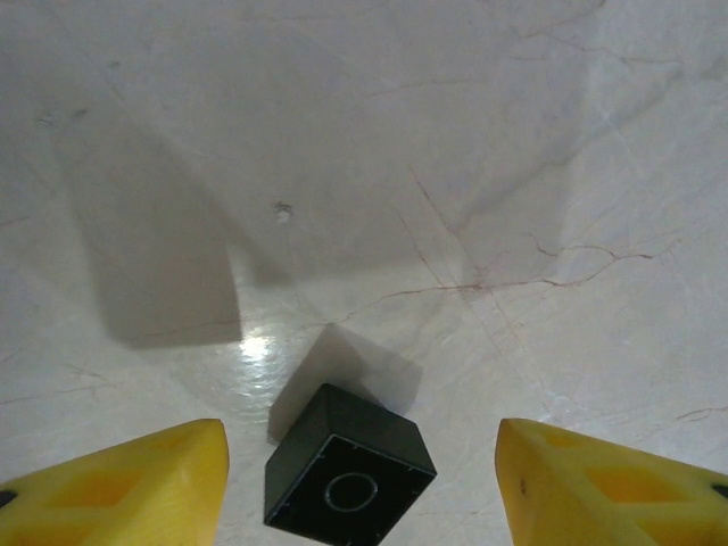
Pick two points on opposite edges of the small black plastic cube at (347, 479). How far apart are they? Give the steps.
Physical span ≈ 3.5 cm
Edges: (286, 437), (401, 516)
Apparent span = √((401 − 286)² + (516 − 437)²) = 140 px
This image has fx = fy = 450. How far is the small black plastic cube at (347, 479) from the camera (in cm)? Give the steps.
Depth = focal length × physical span ÷ apparent span = 450 × 3.5 ÷ 140 = 11.2 cm
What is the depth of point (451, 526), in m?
0.152
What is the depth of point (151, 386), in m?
0.114
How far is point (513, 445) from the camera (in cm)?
8.4
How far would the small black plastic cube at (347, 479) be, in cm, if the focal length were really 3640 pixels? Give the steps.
Depth = focal length × physical span ÷ apparent span = 3640 × 3.5 ÷ 140 = 91.0 cm
